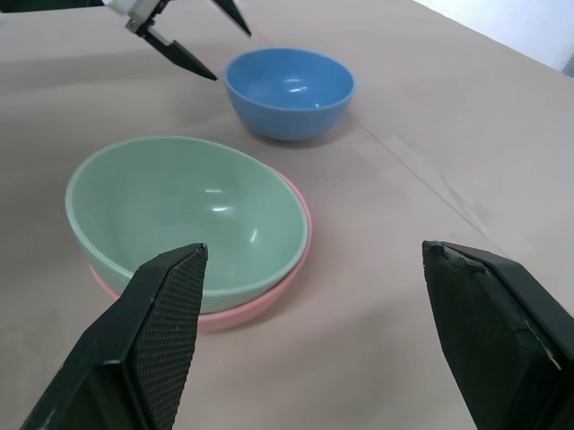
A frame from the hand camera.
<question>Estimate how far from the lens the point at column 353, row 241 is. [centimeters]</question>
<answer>30 centimeters</answer>
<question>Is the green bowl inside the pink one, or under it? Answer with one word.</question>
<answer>Inside</answer>
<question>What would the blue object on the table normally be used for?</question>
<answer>It is a bowl, normally used for holding or serving food.</answer>
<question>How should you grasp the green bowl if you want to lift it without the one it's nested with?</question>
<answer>Pinch only its raised rim and lift gently.</answer>
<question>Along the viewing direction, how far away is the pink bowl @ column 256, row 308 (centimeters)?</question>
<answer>20 centimeters</answer>
